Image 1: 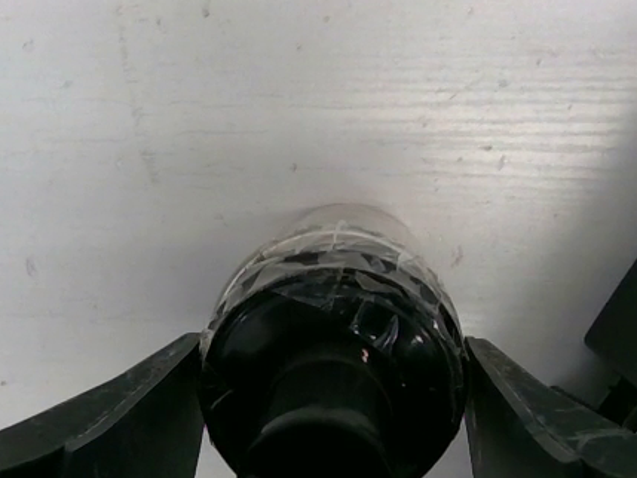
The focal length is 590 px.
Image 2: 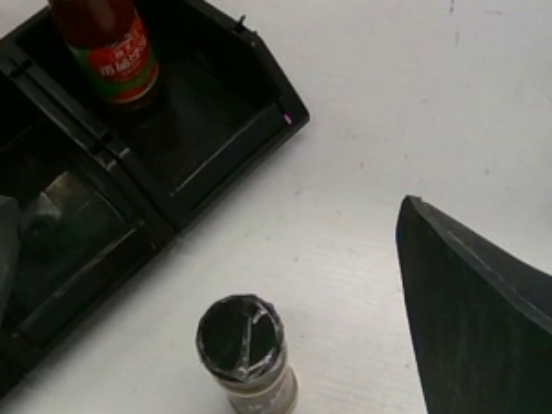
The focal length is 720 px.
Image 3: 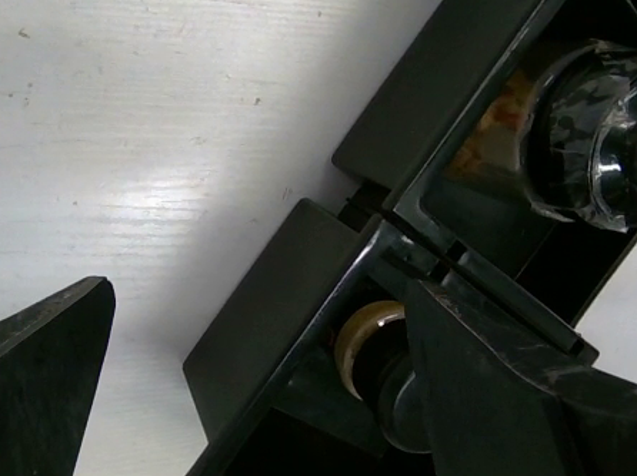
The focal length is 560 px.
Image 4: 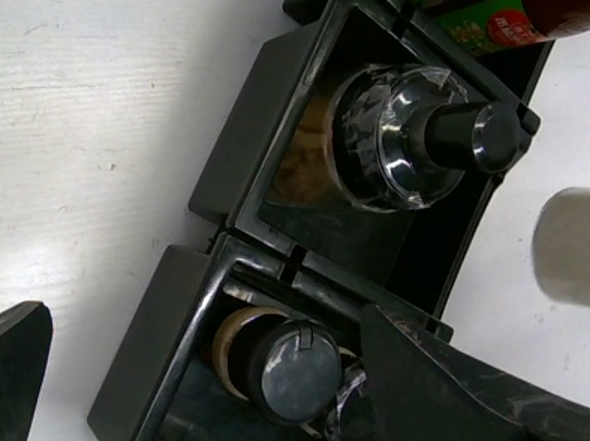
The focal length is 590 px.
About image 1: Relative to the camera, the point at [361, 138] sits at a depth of 21.7 cm.
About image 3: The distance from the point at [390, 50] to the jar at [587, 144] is 11.1 cm.
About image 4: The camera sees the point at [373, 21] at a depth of 26.6 cm.
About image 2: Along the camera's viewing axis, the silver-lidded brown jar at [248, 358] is 33.1 cm out.
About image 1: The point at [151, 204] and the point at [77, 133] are 3.8 cm apart.
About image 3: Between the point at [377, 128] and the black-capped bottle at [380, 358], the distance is 10.2 cm.
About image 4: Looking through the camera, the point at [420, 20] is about 28.1 cm away.
